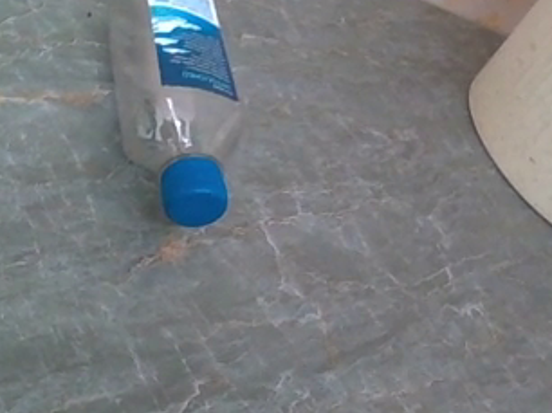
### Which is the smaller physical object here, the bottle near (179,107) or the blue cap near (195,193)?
The blue cap

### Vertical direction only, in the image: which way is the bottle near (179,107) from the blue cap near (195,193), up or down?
Up

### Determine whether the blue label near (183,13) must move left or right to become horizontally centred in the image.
Right

